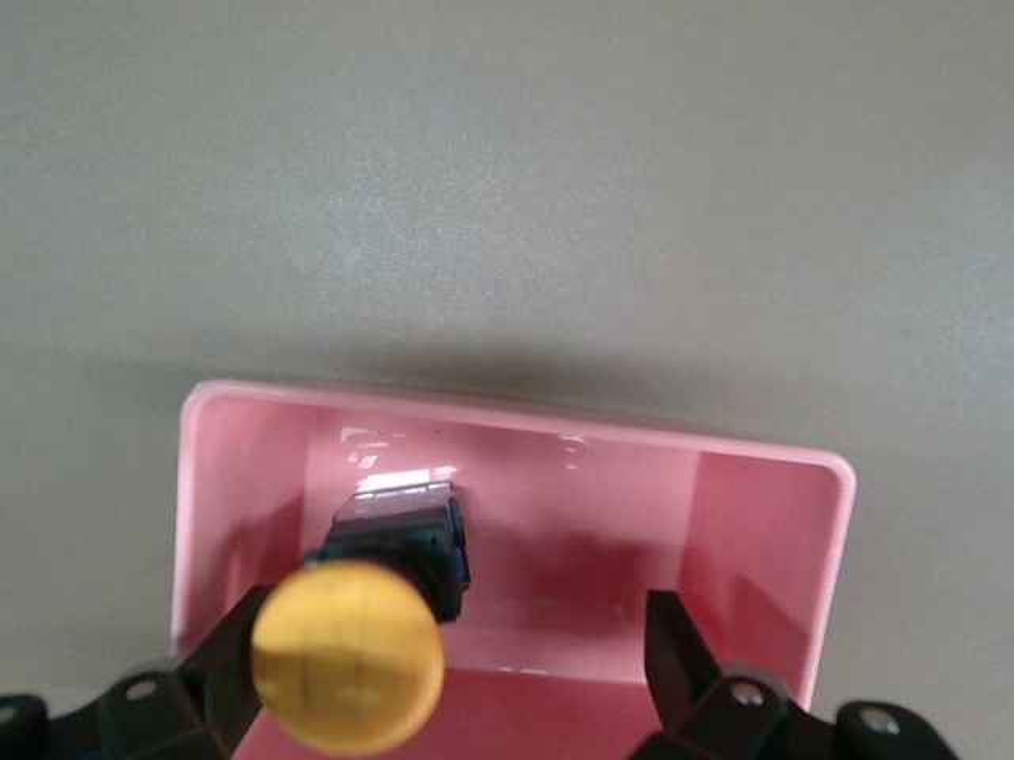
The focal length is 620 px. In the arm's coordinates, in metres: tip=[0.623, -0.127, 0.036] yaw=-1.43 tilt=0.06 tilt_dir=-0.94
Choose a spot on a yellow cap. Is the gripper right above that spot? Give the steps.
Yellow cap: pixel (346, 640)
Going straight down, the gripper lands at: (470, 571)
Gap right in the image ≈ -0.023 m
Gap up in the image ≈ 0.015 m, ignoring height (the point only appears below the landing spot because of the viewpoint)
Image right, in the arm's axes = (cos(yaw), sin(yaw)) = (cos(-1.43), sin(-1.43)) = (0.140, -0.990)
Image up, in the arm's axes = (-sin(yaw), cos(yaw)) = (0.990, 0.140)
Move = gap right × image right + gap up × image up = -0.023 × (0.140, -0.990) + 0.015 × (0.990, 0.140) = (0.012, 0.025) m
Target = tip + move = (0.623, -0.127) + (0.012, 0.025) = (0.635, -0.102) m
Distance to move = √(0.012² + 0.025²) = 0.028 m
Lined up (within 0.02 m)? 0.028 ≥ 0.02, so no
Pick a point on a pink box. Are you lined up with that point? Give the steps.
Pink box: pixel (593, 510)
Going straight down, the gripper lands at: (470, 571)
Gap right in the image ≈ 0.041 m
Gap up in the image ≈ 0.013 m
Image right, in the arm's axes = (cos(yaw), sin(yaw)) = (cos(-1.43), sin(-1.43)) = (0.140, -0.990)
Image up, in the arm's axes = (-sin(yaw), cos(yaw)) = (0.990, 0.140)
Move = gap right × image right + gap up × image up = 0.041 × (0.140, -0.990) + 0.013 × (0.990, 0.140) = (0.019, -0.039) m
Target = tip + move = (0.623, -0.127) + (0.019, -0.039) = (0.642, -0.166) m
Distance to move = √(0.019² + (-0.039)²) = 0.043 m
Lined up (within 0.02 m)? 0.043 ≥ 0.02, so no
